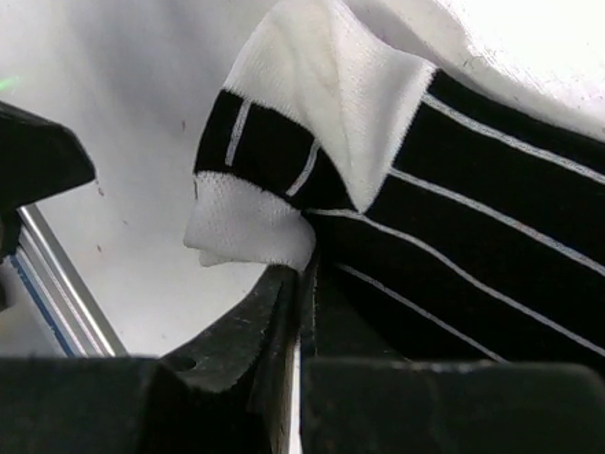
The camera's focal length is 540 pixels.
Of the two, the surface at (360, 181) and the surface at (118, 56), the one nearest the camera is the surface at (360, 181).
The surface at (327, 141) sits 0.118 m from the camera.
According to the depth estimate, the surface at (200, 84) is 0.161 m from the camera.
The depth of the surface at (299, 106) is 0.120 m.
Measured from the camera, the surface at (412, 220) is 0.111 m away.
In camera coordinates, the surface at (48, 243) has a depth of 0.316 m.
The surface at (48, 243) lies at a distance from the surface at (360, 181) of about 0.257 m.
